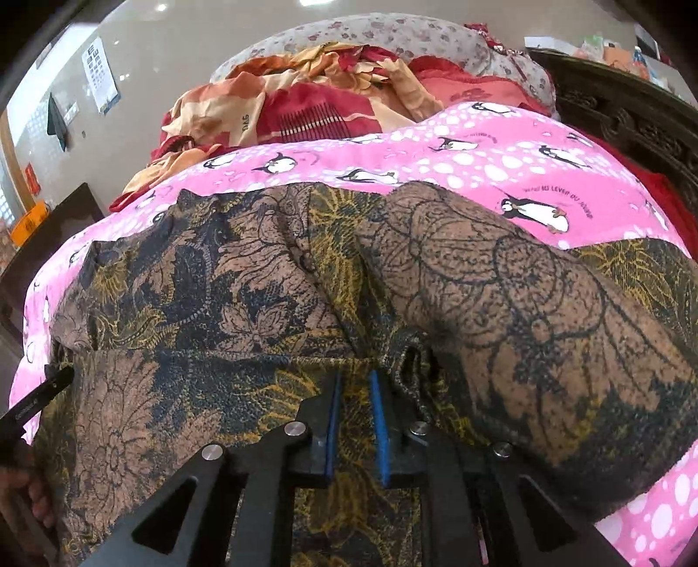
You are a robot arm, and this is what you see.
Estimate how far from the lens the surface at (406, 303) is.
~86 millimetres.
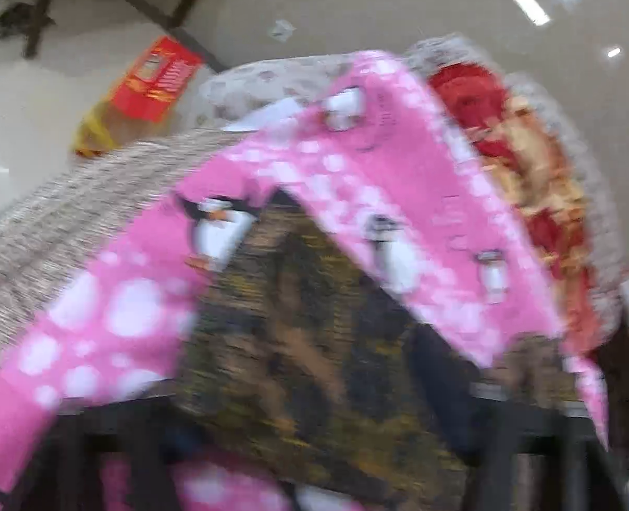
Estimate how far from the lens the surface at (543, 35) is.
~696 millimetres.
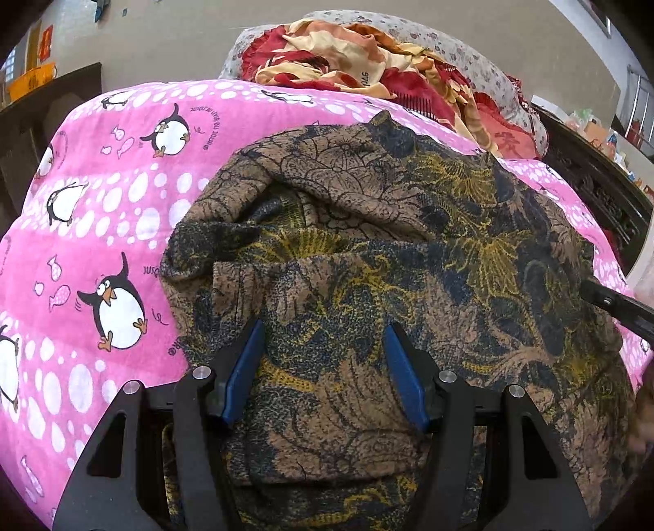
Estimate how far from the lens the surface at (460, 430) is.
~50 millimetres.
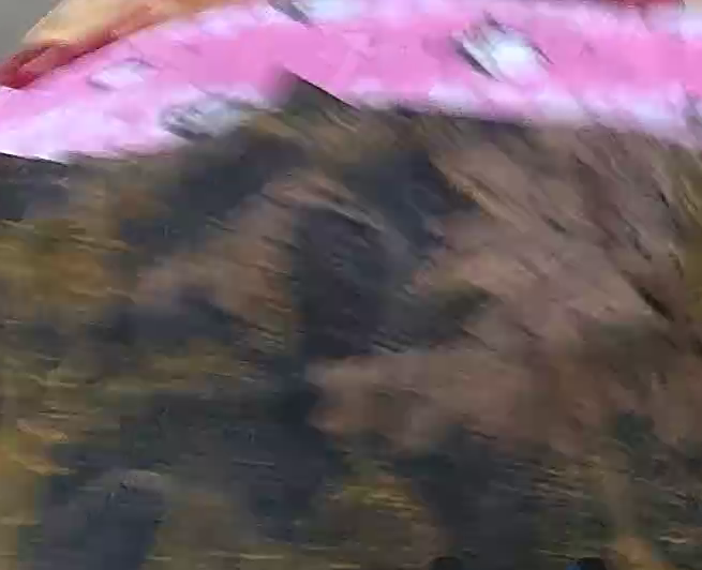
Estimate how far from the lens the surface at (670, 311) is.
~134 millimetres.
